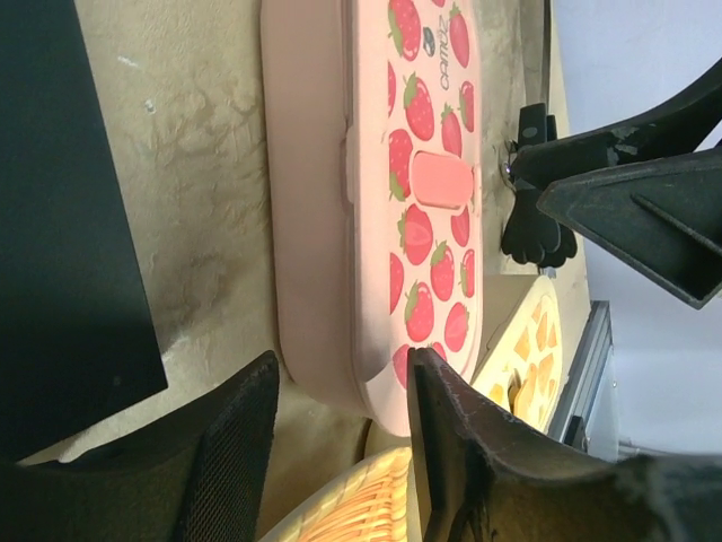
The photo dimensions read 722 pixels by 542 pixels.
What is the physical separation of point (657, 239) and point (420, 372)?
0.14m

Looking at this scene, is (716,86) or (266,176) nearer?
(266,176)

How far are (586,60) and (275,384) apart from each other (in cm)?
54.6

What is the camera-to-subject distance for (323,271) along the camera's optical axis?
163 mm

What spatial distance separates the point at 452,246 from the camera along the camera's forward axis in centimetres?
19.9

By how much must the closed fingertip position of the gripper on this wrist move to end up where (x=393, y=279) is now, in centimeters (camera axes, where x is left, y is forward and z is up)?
(-1.4, 1.5, 2.3)

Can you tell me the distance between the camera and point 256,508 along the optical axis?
4.50 inches

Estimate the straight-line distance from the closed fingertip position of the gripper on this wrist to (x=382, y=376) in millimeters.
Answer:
19

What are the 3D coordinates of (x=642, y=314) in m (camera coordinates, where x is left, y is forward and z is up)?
(-0.399, 0.668, -0.061)

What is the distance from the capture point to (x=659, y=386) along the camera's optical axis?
714 millimetres

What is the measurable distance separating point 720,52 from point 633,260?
407mm

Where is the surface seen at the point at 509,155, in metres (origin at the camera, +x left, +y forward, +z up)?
(-0.118, 0.383, 0.092)

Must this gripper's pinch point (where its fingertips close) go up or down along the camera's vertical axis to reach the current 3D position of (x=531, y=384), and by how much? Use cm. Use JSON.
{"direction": "down", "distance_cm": 4.5}

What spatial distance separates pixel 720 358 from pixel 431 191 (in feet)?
2.18

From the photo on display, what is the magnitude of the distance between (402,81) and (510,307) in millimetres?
164

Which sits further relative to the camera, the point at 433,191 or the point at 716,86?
the point at 716,86

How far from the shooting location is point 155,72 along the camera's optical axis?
152 mm

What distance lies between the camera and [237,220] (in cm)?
17.8

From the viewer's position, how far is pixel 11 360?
0.338 feet

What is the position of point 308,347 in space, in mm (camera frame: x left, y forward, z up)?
(18, 171, -27)

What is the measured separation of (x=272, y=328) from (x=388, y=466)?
7.0 cm

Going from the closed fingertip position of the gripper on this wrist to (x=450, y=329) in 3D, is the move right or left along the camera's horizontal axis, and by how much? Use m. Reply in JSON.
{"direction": "right", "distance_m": 0.040}

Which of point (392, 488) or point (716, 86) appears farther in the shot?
point (716, 86)

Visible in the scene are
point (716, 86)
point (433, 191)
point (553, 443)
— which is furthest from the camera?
point (716, 86)

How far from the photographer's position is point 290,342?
180 mm

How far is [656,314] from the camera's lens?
65.7 centimetres

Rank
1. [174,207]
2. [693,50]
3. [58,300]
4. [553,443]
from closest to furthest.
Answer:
[553,443] → [58,300] → [174,207] → [693,50]
